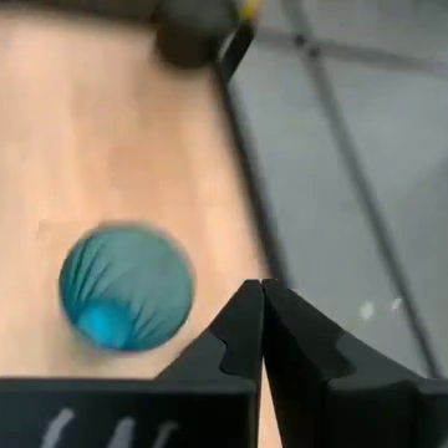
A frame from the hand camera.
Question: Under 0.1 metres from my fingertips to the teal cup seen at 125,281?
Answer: No

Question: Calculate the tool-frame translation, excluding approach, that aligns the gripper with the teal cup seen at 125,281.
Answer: 0.073 metres left, 0.071 metres down

